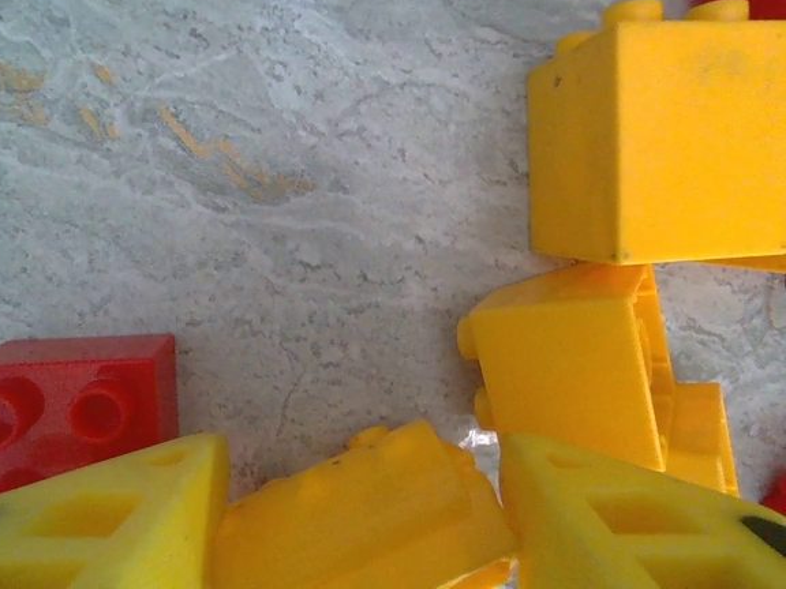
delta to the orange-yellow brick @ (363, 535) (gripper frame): Right: 0.0 cm, down: 0.0 cm, back: 1.4 cm.
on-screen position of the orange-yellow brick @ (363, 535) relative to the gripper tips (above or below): Below.
